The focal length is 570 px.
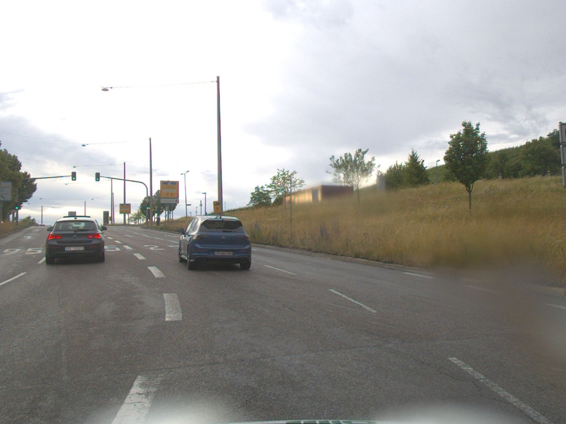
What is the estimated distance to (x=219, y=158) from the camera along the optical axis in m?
45.1

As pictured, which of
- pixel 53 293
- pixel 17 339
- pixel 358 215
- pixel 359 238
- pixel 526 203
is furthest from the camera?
pixel 358 215

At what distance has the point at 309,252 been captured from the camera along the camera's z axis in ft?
78.5

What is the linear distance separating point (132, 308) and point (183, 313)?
3.80 ft

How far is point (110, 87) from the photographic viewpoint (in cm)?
4266

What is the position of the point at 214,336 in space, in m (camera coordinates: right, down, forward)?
(-0.86, 1.48, 7.19)

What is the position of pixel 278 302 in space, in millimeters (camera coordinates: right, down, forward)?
(-74, 1460, 9700)

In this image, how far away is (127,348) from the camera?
6.64m

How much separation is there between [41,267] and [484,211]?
2482cm

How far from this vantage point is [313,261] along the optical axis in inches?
772

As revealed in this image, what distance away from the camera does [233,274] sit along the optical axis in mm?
14567

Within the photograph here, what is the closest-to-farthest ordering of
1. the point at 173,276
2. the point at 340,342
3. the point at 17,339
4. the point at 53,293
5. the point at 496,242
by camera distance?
the point at 340,342
the point at 17,339
the point at 53,293
the point at 173,276
the point at 496,242

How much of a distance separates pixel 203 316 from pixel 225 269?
6.91 m

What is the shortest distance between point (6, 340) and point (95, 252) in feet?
34.4

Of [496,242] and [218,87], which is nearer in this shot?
[496,242]

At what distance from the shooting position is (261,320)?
8.35 metres

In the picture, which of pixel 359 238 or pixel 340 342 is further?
pixel 359 238

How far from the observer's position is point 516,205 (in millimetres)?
32829

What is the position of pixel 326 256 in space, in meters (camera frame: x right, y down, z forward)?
(1.70, 1.66, 22.39)

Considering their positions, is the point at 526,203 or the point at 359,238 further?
the point at 526,203

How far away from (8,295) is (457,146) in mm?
27013

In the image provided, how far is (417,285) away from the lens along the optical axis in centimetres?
1275

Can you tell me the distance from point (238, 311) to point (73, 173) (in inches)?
2730
